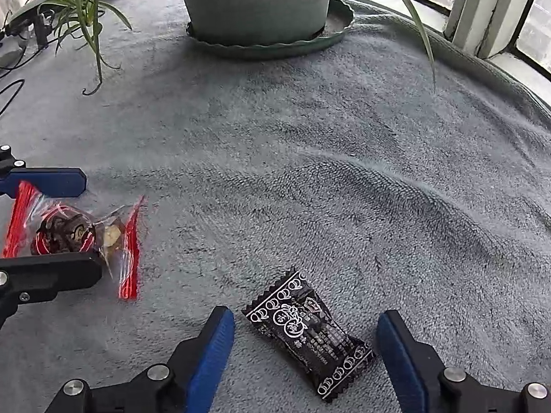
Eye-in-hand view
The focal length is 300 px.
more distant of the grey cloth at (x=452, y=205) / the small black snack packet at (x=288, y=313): the grey cloth
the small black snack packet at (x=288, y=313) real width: 0.022 metres
